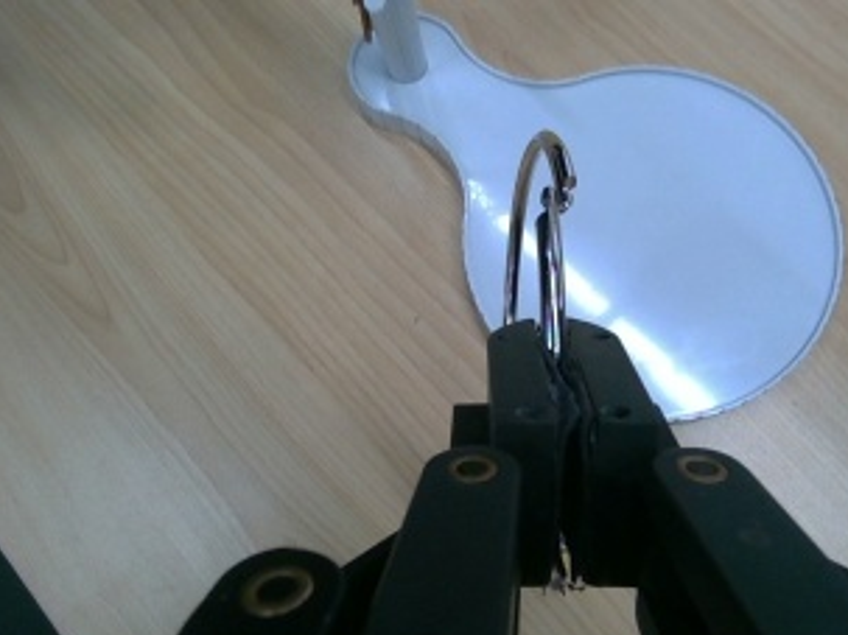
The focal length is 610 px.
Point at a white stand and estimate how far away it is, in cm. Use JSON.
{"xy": [701, 219], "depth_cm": 27.6}
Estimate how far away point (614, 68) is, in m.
0.292
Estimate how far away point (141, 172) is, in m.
0.307
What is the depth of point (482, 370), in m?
0.278
